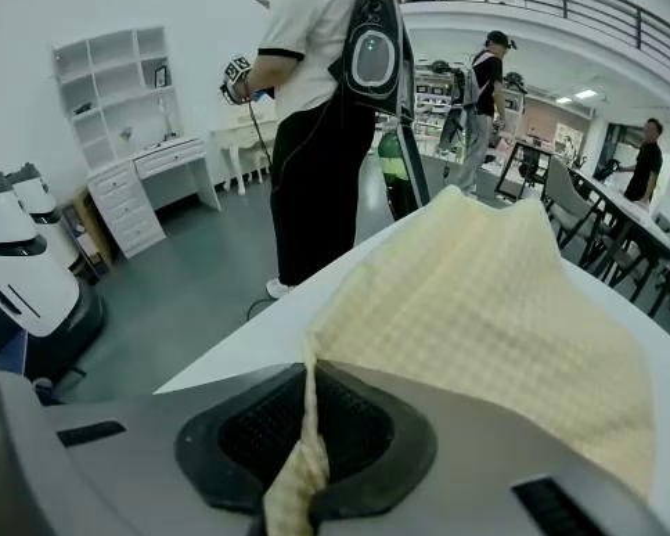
point 251,204 depth: 205 centimeters
point 241,164 depth estimate: 221 centimeters
point 265,362 distance from lens: 15 centimeters
point 375,218 camera range: 185 centimeters
lens-to-point 128,173 distance: 107 centimeters
farther from viewpoint point 290,341 vs point 244,298: point 244,298
